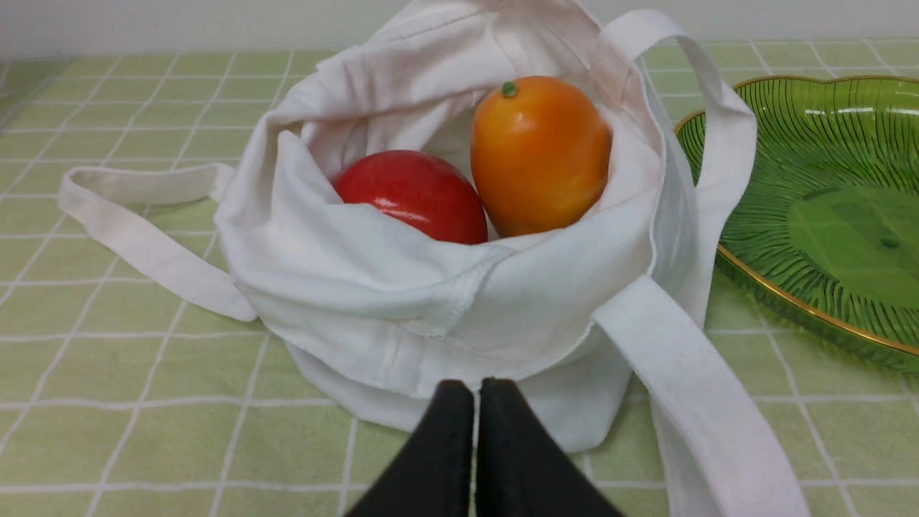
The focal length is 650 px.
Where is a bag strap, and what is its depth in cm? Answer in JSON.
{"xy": [97, 187], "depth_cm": 36.3}
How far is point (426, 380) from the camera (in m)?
0.24
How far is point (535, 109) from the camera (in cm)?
26.5
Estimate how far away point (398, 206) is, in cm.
27.0
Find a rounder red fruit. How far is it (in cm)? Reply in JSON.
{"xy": [406, 182], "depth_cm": 27.9}
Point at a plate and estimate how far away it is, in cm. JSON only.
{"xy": [818, 250], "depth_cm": 34.9}
